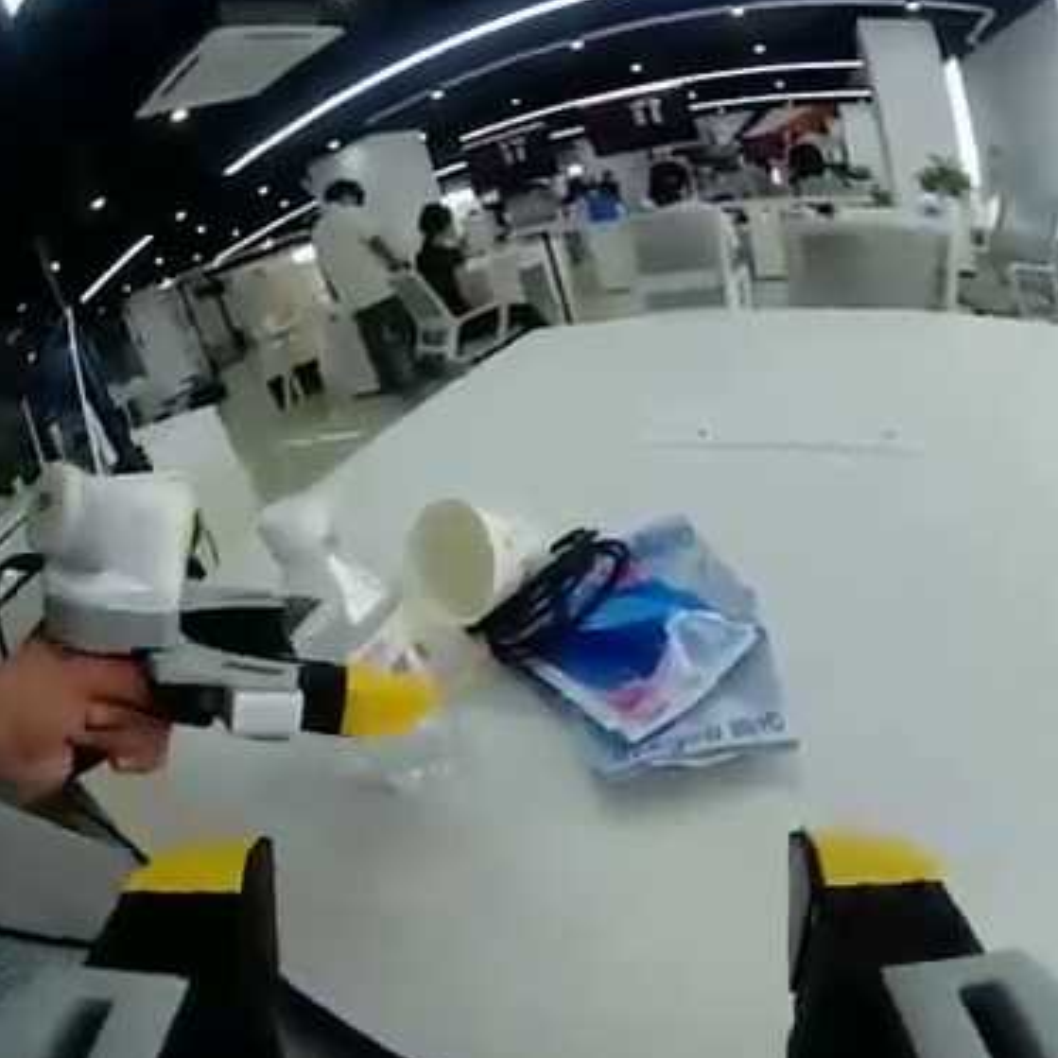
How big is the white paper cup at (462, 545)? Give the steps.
True size: about 7.2 cm
Opposite edges: (426, 509), (509, 591)
Size in the image = sqrt((509 - 426)^2 + (591 - 509)^2) = 117 px
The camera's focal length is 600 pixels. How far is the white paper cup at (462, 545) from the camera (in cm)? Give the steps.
Depth = focal length * true size / size in the image = 600 * 7.2 / 117 = 36.9 cm
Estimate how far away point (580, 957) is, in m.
0.23
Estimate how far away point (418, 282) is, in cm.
294.8
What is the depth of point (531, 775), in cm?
31.9
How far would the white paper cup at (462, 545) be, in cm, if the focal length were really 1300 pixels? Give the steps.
Depth = focal length * true size / size in the image = 1300 * 7.2 / 117 = 80.0 cm
